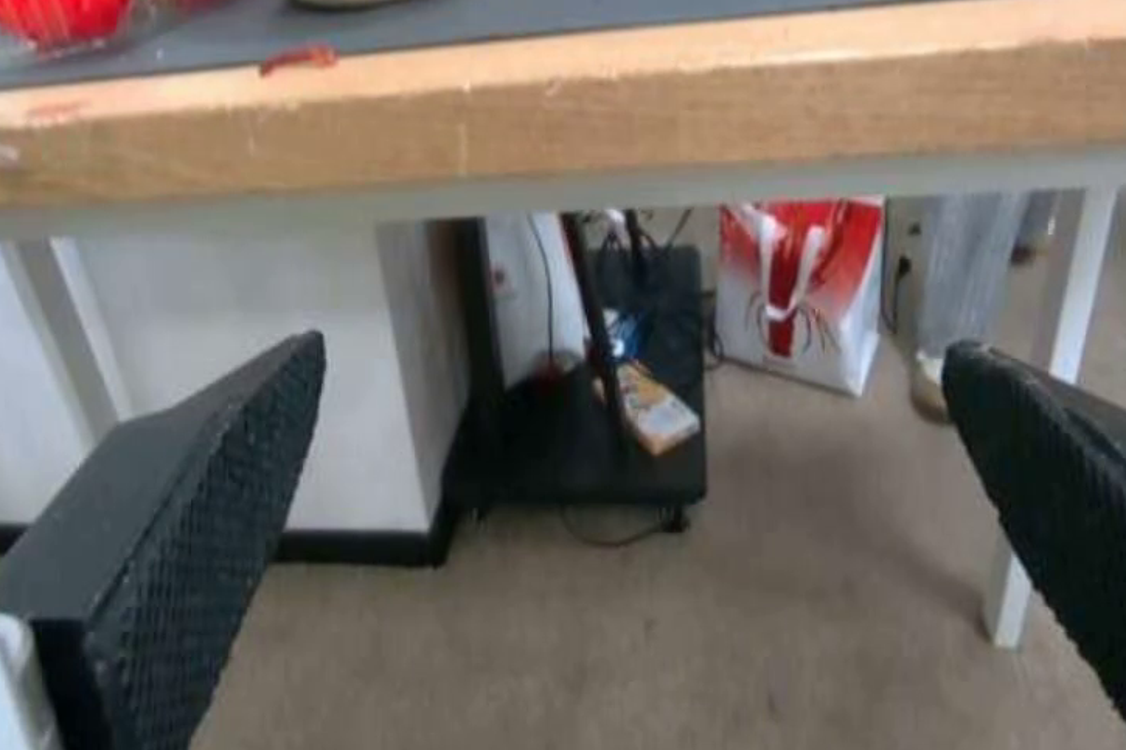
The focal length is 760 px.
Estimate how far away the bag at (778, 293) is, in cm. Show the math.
True size ~ 28.0 cm
Edge pixels: (719, 291), (878, 297)
Size in pixels = sqrt((878 - 719)**2 + (297 - 291)**2) = 159 px
Distance from the camera = focal length * true size / size in pixels = 760 * 28.0 / 159 = 133.8 cm
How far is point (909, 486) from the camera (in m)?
1.175
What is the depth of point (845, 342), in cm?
131.8
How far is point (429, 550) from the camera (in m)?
1.139
